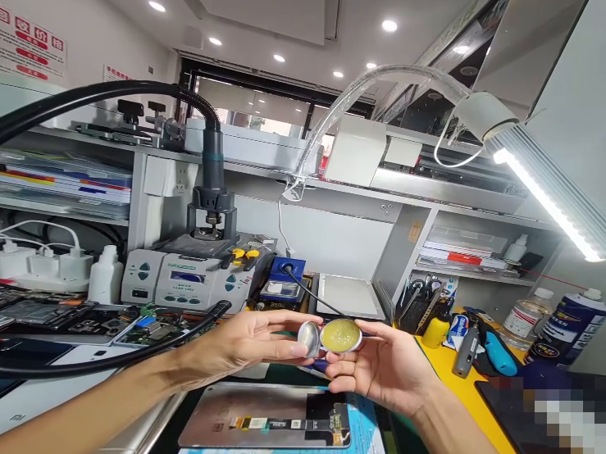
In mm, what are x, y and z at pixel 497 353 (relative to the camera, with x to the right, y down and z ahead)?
(356, 310, 420)

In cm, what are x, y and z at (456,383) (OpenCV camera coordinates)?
(24.3, 33.2, 37.3)

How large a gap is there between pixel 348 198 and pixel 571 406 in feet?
2.179

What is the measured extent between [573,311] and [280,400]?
49.9 cm

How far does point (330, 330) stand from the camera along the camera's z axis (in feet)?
1.029

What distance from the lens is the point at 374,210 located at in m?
0.659

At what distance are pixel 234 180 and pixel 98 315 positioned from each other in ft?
1.408

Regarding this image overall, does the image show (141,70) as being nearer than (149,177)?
No

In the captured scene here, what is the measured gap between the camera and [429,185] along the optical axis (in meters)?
0.455

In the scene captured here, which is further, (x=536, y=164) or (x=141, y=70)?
(x=141, y=70)

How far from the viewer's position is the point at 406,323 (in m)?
0.495

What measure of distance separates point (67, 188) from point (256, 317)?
460mm

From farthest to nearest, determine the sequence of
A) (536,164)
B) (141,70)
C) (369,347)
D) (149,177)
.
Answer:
(141,70)
(149,177)
(369,347)
(536,164)

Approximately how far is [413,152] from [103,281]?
0.599 metres

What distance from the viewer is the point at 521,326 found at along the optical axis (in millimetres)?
468

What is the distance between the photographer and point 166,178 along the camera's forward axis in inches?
20.01

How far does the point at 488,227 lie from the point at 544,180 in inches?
18.63

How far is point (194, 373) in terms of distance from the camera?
0.248 m

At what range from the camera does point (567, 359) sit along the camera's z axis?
1.241ft

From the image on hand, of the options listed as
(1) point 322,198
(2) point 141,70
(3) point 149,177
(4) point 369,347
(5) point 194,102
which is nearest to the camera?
(4) point 369,347

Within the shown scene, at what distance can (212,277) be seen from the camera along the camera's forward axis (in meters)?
0.465

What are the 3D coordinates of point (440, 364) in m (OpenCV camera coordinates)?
(0.238, 0.318, 0.414)

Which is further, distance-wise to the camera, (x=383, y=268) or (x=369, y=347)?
(x=383, y=268)
